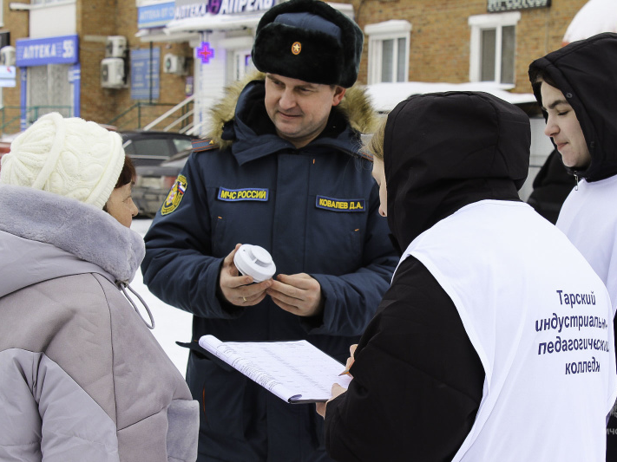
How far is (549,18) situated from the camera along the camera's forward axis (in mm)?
14530

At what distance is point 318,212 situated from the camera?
8.32 ft

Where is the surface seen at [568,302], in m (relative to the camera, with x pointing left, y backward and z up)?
(-0.51, -1.52, -0.14)

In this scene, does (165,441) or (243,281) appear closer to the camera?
(165,441)

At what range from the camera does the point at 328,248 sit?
2536 mm

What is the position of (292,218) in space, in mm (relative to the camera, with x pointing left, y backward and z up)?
(53, -2521, 39)

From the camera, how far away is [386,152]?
5.45 ft

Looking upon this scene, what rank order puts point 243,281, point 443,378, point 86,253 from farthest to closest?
point 243,281
point 86,253
point 443,378

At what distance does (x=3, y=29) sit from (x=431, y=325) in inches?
1204

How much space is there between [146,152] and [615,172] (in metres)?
13.2

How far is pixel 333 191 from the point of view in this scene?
2.56 metres

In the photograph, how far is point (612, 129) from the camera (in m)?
2.25

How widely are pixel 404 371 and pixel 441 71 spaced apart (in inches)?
619

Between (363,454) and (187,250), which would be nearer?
(363,454)

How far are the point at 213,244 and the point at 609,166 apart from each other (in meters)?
1.26

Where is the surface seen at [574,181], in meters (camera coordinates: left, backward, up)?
(-2.51, -7.40, 0.47)

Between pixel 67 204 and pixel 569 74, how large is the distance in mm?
1448

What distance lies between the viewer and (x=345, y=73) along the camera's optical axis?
264 centimetres

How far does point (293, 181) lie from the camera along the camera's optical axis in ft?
8.35

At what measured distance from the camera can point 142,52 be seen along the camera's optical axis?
24.1 metres

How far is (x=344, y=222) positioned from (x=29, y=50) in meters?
26.8

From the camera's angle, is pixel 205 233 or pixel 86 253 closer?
pixel 86 253

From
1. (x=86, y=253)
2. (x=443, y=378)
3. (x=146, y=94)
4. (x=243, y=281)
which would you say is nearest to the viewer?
(x=443, y=378)
